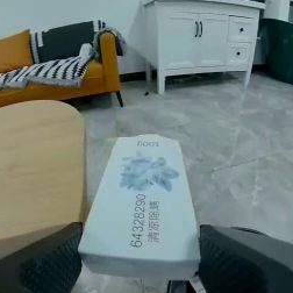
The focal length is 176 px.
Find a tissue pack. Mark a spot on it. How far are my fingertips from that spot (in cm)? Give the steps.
Where the fingertips would meet: at (130, 226), depth ≈ 10.7 cm
Tissue pack: at (139, 199), depth ≈ 10.4 cm
Forward = object depth - fingertip depth = 10.4 - 10.7 = -0.3 cm
Right of the fingertips ≈ 0.6 cm
Down from the fingertips ≈ -1.9 cm
Distance = √(forward² + right² + down²) = √((-0.3)² + 0.6² + (-1.9)²) = 2.0 cm
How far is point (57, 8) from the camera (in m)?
1.303
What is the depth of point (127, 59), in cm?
172.8
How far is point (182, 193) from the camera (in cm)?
10.7
